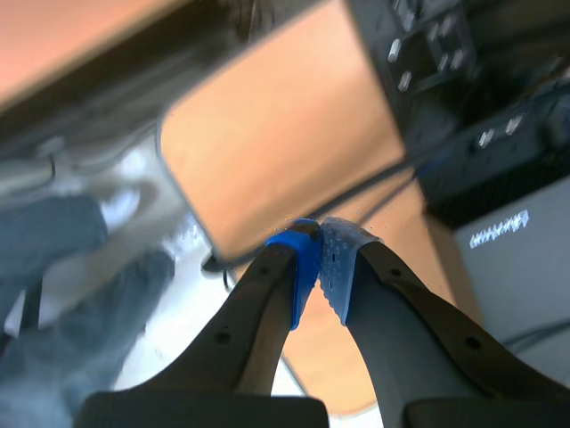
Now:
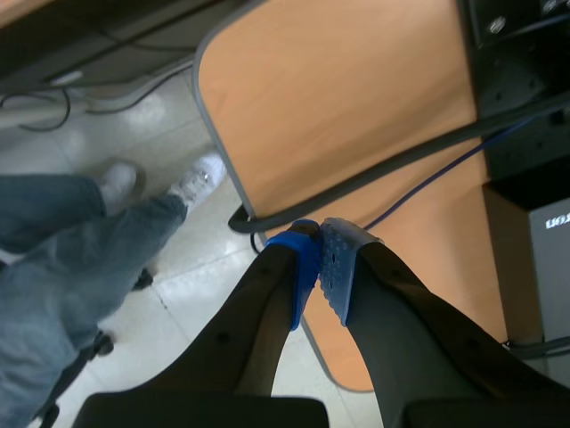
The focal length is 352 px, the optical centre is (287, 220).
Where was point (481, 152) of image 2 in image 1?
[416, 180]
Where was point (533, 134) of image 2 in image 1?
[455, 162]
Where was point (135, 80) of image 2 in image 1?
[116, 135]
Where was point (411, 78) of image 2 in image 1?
[344, 126]
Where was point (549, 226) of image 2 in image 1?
[473, 241]
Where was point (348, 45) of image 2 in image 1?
[286, 105]
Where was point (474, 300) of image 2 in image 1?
hidden
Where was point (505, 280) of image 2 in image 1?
[456, 292]
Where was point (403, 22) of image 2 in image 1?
[330, 82]
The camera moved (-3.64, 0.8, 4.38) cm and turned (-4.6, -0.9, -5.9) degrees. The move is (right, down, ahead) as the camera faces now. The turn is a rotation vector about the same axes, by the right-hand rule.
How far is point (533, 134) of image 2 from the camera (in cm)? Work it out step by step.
Match in image 1: (455, 162)
Lens distortion: small
Without the rotation = (455, 162) rotated by (4.6, 0.9, 5.9) degrees = (471, 150)
Parallax in x = 471 - 533 = -62 px
Pixels from centre = 471 - 287 = 184 px
Depth = (focal length × move right - pixels from centre × move ahead) / parallax = (352 × (-3.64) - 184 × 4.38) / (-62) = (-1281.28 - 805.92) / (-62) = -2087.2 / (-62) = 33.7 cm
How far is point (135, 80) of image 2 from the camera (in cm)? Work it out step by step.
Match in image 1: (116, 135)
Lens distortion: small
Without the rotation = (116, 135) rotated by (4.6, 0.9, 5.9) degrees = (130, 88)
Parallax in y = 88 - 80 = 8 px, too small to triangulate
Estimated depth ≈ 98.8 cm
